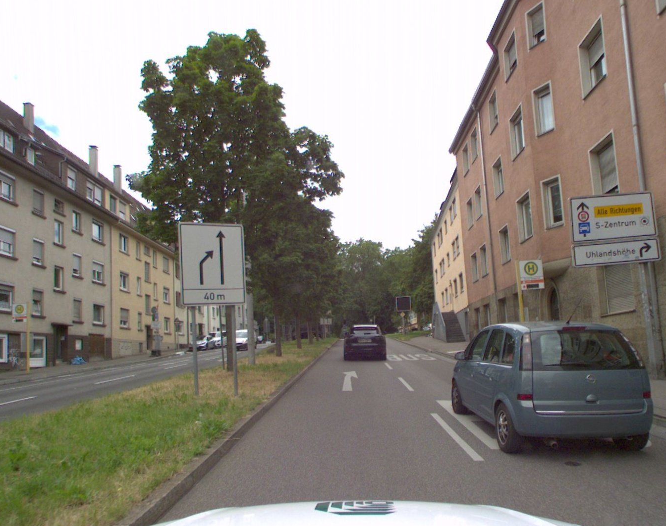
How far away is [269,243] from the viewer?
50.2ft

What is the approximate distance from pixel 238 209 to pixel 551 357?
1011 cm

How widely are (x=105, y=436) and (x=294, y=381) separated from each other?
24.1ft

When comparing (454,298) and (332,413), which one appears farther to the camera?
(454,298)

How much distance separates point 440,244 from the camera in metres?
44.2

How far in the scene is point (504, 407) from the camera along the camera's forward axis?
18.0 ft

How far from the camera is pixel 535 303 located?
17.5 m

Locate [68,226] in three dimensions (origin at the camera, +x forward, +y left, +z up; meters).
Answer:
(32.30, 17.18, 2.22)

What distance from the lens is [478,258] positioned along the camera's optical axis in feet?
82.4

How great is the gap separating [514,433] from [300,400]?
532 cm

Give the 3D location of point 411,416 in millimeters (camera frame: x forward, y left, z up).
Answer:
(7735, -1309, -2522)

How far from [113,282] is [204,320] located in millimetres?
25692

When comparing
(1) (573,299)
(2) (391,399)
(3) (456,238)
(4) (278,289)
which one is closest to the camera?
(2) (391,399)

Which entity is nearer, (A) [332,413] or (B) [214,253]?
(A) [332,413]

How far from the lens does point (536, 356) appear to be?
500 cm

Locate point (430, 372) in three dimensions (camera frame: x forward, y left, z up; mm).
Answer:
(15562, -3241, -3601)

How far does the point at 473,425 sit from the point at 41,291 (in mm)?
29014

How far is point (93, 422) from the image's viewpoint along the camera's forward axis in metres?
6.76

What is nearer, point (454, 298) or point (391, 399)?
point (391, 399)

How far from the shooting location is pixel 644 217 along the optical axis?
10387mm

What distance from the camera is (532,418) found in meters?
4.89

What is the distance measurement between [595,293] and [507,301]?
7.54 metres

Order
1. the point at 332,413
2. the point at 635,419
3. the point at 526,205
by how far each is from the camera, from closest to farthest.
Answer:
the point at 635,419 → the point at 332,413 → the point at 526,205
